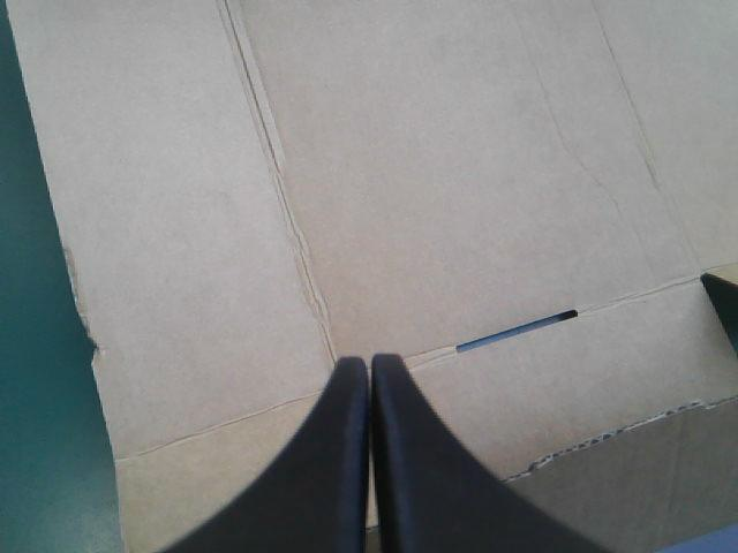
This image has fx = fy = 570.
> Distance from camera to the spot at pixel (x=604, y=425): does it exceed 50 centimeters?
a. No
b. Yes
a. No
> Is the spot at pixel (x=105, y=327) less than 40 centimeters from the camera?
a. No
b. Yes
b. Yes
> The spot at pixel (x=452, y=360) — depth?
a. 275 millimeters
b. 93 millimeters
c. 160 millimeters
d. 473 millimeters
a. 275 millimeters
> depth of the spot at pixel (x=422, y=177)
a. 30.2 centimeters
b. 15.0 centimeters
a. 30.2 centimeters
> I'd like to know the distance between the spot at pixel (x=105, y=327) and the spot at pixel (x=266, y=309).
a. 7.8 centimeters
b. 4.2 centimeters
a. 7.8 centimeters
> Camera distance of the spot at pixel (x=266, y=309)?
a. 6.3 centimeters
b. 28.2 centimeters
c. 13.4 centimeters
b. 28.2 centimeters
